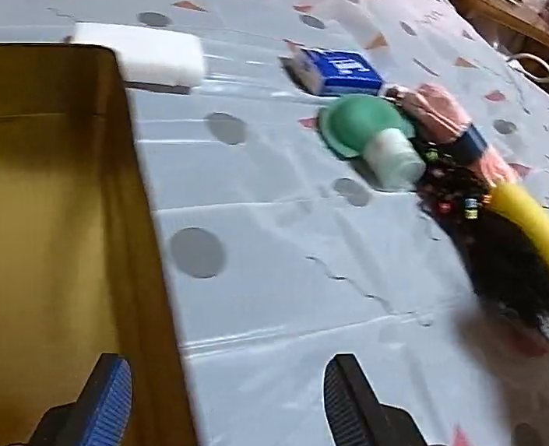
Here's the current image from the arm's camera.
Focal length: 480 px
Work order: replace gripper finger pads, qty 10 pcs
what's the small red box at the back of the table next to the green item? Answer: the small box is blue and white, not red
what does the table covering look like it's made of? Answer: thin plastic sheeting
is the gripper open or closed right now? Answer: open
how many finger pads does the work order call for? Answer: The work order calls for 10 pcs.
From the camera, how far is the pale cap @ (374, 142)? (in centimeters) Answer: 35.3
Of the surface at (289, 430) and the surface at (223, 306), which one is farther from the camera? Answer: surface at (223, 306)
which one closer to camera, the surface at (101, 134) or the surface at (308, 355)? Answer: surface at (308, 355)
